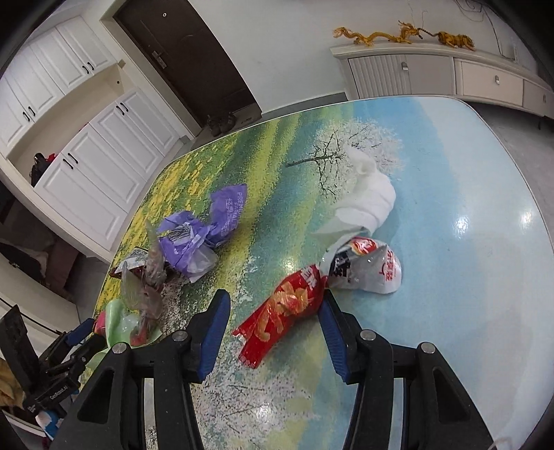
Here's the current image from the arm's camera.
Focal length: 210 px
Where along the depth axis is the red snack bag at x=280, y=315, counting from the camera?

108 mm.

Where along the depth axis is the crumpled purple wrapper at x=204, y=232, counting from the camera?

174 mm.

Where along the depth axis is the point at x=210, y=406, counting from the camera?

116 mm.

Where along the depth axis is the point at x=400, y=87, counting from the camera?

699 mm.

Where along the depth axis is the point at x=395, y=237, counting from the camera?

127 mm.

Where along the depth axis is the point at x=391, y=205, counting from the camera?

125 mm.

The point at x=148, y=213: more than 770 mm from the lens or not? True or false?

false

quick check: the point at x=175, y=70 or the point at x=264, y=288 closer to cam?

The point at x=264, y=288 is closest.

